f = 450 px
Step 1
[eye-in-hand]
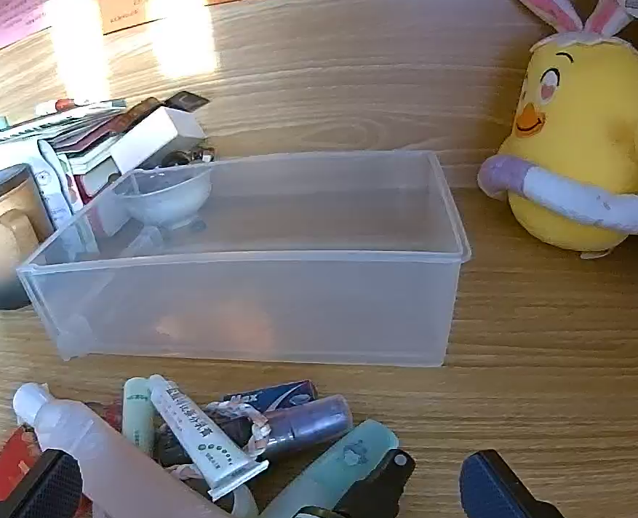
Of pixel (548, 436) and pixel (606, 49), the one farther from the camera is pixel (606, 49).
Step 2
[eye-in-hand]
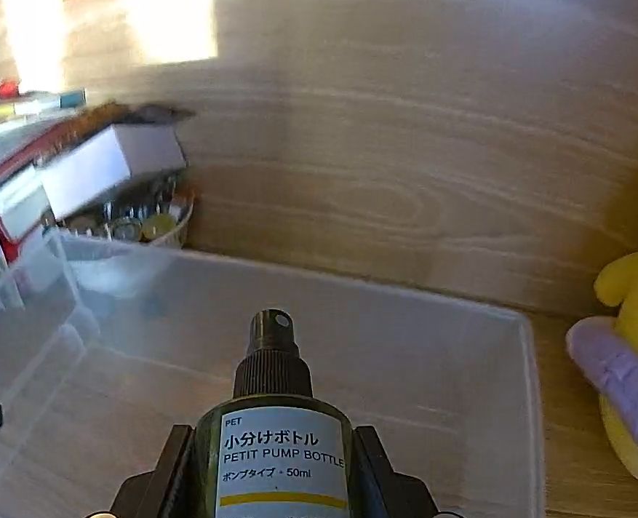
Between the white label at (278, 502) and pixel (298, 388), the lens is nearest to the white label at (278, 502).
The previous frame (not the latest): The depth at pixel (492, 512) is 83mm.
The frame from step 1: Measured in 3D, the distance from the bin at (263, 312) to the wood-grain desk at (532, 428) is 152mm.
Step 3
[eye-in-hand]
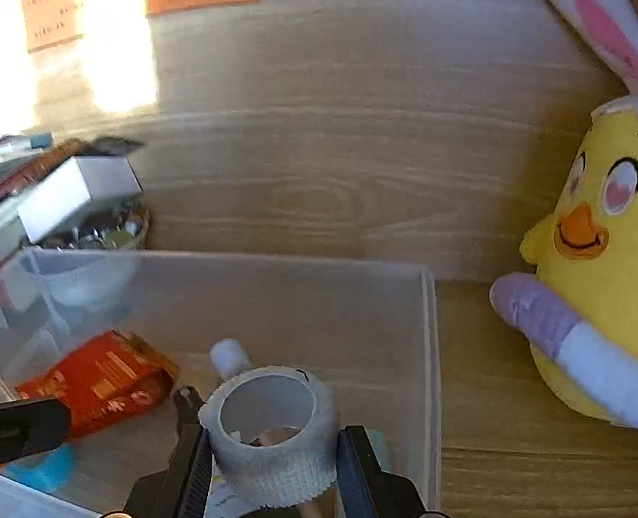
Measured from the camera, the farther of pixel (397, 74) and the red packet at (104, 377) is pixel (397, 74).
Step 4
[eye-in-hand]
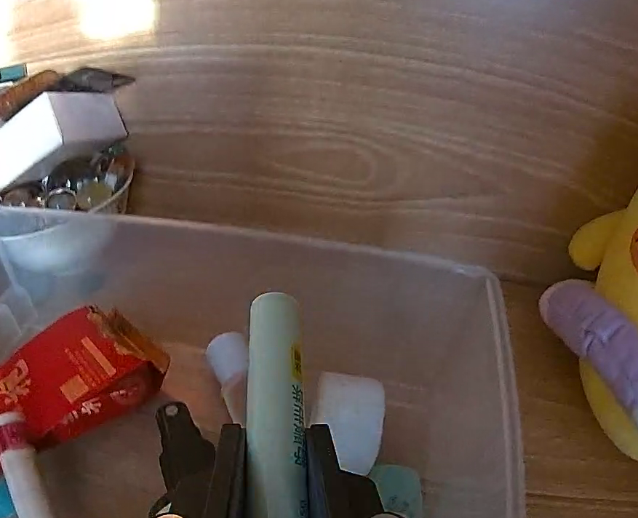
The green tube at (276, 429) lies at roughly 107mm from the camera.
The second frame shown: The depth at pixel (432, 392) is 219mm.
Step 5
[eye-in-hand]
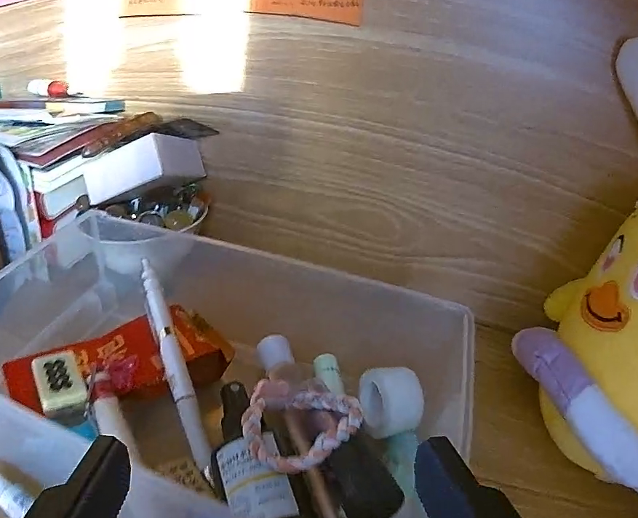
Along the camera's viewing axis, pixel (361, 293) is 254mm out.
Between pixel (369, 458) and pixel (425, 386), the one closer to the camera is pixel (369, 458).
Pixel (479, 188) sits 317mm from the camera.
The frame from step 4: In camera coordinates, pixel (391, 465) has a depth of 175mm.
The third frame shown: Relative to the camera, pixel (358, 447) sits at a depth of 101mm.
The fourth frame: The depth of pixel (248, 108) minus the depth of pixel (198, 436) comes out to 112mm.
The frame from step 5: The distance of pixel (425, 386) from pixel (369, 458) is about 86mm.
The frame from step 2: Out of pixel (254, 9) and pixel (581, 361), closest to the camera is pixel (581, 361).
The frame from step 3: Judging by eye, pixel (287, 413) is 129mm from the camera.
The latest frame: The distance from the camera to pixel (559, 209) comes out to 301mm.
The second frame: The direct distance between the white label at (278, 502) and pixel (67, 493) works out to 164mm.
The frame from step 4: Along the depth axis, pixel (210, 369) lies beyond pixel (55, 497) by 65mm.
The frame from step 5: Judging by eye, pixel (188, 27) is 319mm from the camera.
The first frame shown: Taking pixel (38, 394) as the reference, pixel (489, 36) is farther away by 186mm.
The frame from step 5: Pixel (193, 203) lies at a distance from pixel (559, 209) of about 277mm.
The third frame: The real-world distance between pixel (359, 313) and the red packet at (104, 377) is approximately 142mm.
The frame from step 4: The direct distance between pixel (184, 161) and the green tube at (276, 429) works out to 226mm.
